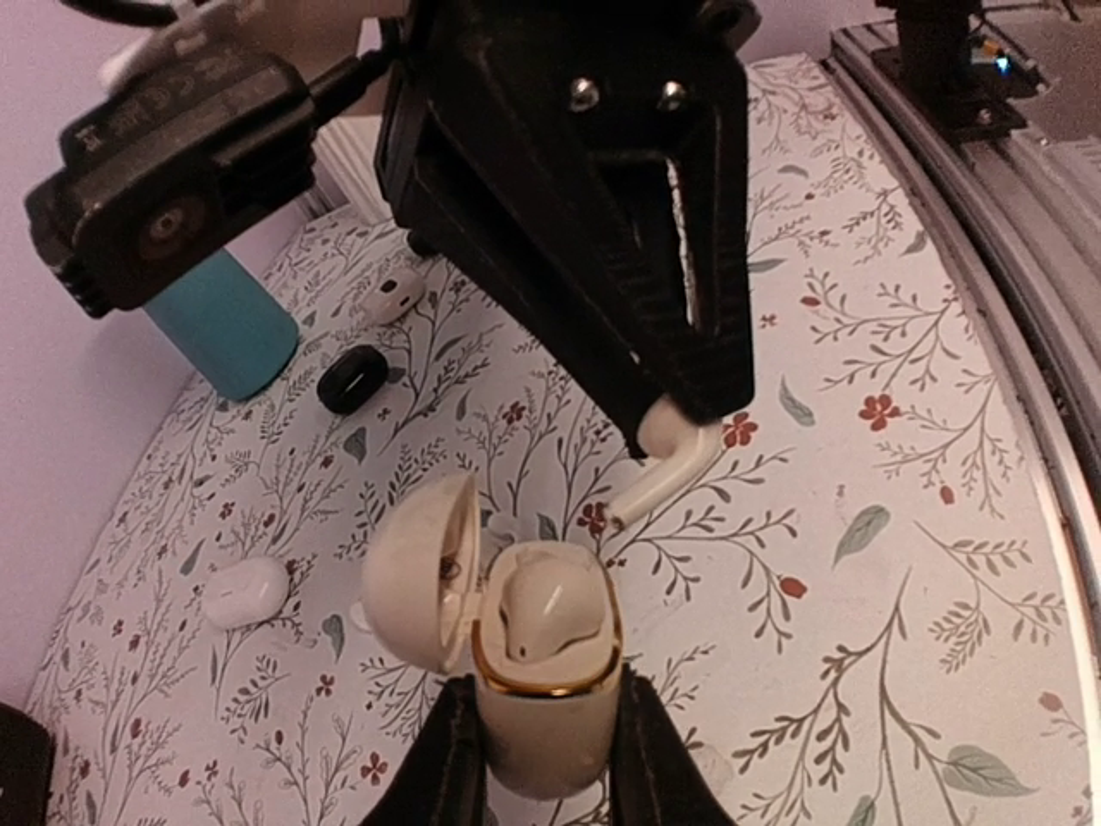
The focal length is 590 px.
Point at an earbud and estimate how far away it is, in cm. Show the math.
Position in the image: (553, 601)
Opposite edges: (501, 612), (605, 596)
Span in the image = √((605 - 501)² + (612 - 596)²) = 105 px
Actual span ≈ 1.5 cm
Depth = focal length · actual span / span in the image = 590 · 1.5 / 105 = 8.4 cm
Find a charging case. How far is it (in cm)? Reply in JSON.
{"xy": [547, 713], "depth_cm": 7.0}
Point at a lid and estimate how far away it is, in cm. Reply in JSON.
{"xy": [418, 585], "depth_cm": 7.4}
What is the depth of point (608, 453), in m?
0.27
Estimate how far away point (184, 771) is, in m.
0.24
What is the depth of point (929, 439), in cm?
20.1
